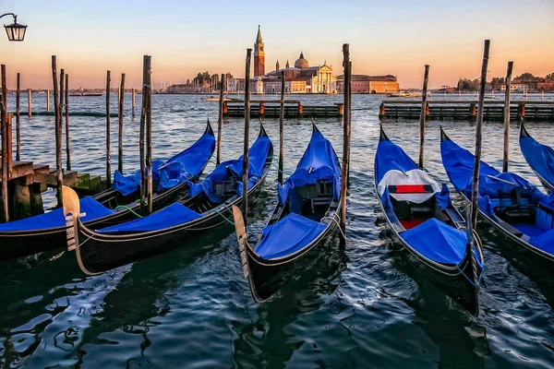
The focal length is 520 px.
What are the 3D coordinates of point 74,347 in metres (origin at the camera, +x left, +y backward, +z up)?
(1.54, -3.91, -1.24)

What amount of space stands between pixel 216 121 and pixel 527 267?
24.7 metres

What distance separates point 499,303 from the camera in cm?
461

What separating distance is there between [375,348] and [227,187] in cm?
437

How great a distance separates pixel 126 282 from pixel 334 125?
18962 mm

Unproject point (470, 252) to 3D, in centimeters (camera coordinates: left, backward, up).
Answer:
(-148, -394, -52)

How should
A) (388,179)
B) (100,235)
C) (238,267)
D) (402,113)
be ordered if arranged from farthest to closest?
(402,113) > (388,179) > (238,267) > (100,235)

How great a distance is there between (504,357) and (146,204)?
14.8ft

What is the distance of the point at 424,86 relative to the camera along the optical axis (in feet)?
35.7

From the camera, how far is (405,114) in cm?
2394

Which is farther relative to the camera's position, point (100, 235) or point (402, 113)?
point (402, 113)

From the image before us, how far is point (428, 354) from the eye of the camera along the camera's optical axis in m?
3.83

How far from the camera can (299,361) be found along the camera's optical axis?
3771 millimetres

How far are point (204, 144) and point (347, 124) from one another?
4.21m

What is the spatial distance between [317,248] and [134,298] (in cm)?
198

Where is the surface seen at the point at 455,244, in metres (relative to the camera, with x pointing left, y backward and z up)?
(-1.60, -4.64, -0.53)

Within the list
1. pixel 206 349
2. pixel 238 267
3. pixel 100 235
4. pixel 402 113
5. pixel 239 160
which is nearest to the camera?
pixel 206 349

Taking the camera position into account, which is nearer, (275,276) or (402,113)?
(275,276)

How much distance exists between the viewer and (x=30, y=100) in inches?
1057

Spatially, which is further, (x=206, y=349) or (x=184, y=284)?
(x=184, y=284)

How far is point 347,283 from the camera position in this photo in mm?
5148

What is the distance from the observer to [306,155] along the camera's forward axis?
8656 millimetres

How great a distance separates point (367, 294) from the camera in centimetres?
488
